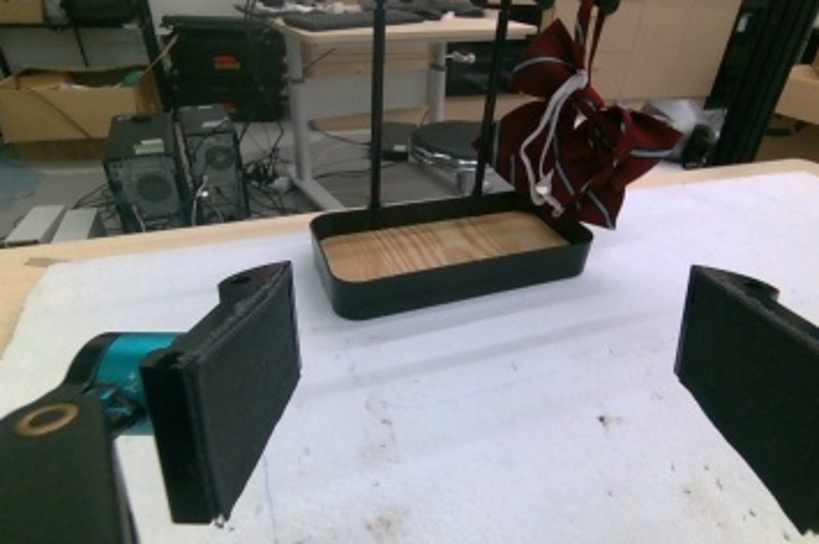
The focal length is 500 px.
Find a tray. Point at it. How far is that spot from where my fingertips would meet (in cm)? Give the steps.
Where the fingertips would meet: pixel (481, 300), depth ~ 11.4 cm
Tray: pixel (409, 257), depth ~ 38.4 cm
Forward = object depth - fingertip depth = 38.4 - 11.4 = 27.0 cm
Right of the fingertips ~ -3.2 cm
Down from the fingertips ~ -1.6 cm
Straight-line distance = sqrt(forward**2 + right**2 + down**2) = sqrt(27.0**2 + (-3.2)**2 + (-1.6)**2) = 27.2 cm
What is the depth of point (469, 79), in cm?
284.4
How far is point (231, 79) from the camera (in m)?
2.603
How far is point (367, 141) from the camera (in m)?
2.575
